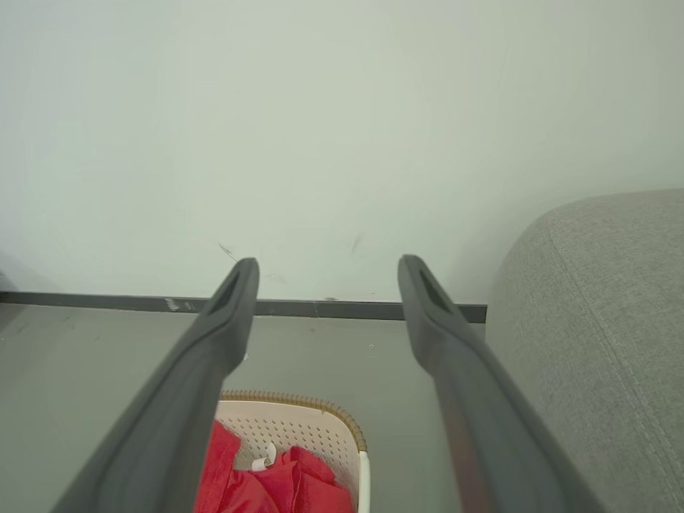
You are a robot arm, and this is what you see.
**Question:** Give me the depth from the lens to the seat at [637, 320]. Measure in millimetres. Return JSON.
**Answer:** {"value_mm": 247}

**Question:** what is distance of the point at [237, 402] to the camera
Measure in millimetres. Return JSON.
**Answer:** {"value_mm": 450}

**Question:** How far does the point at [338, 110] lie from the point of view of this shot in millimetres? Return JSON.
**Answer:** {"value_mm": 476}

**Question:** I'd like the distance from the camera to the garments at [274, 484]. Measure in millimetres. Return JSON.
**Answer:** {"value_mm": 432}

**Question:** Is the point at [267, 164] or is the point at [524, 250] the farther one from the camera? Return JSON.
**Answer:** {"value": "point at [267, 164]"}

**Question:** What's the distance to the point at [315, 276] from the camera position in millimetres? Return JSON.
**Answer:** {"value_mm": 674}

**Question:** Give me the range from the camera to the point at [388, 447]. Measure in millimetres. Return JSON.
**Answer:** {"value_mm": 525}

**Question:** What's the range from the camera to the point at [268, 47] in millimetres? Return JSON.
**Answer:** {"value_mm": 439}

